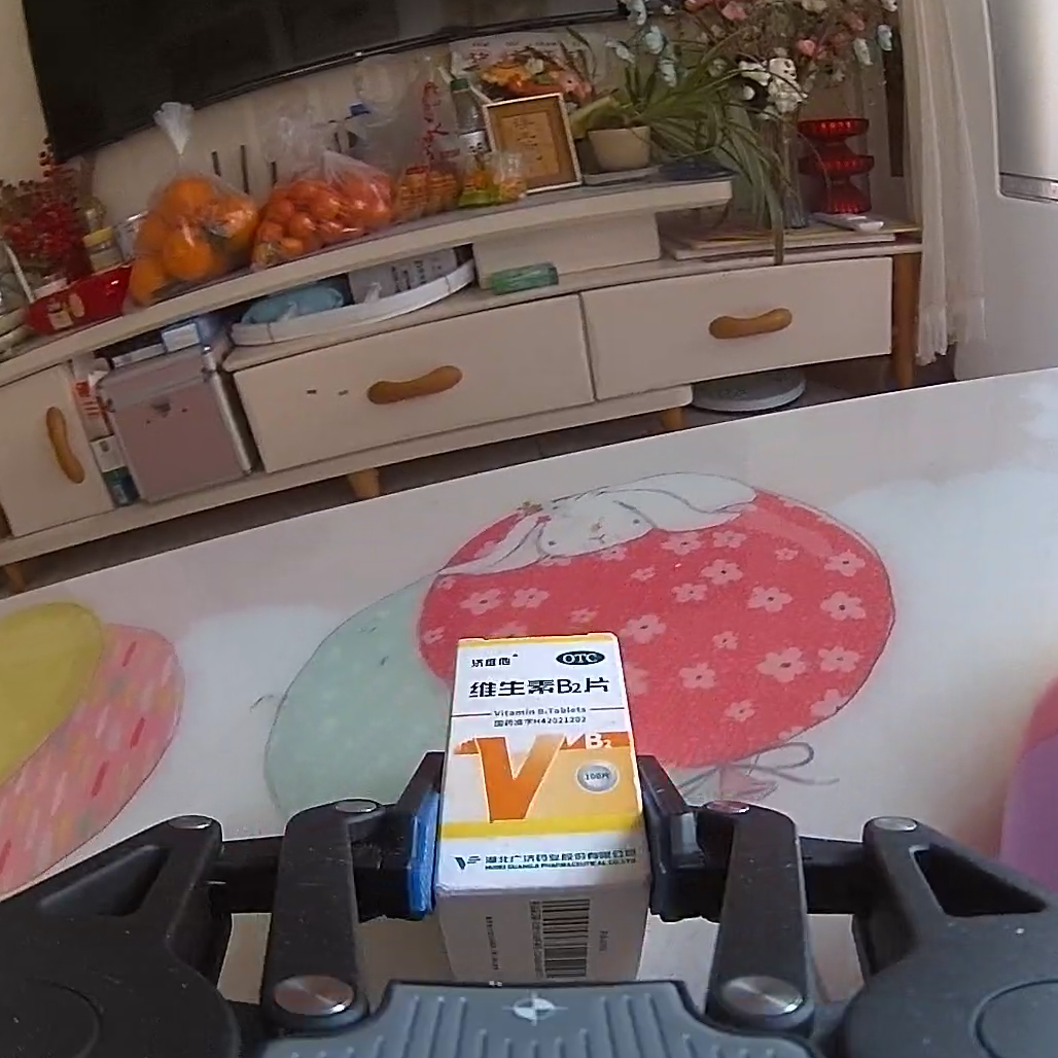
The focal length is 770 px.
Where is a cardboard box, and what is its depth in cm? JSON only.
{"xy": [541, 857], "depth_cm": 10.1}
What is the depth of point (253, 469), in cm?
112.1
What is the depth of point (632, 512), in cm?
25.5
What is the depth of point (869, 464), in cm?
25.8
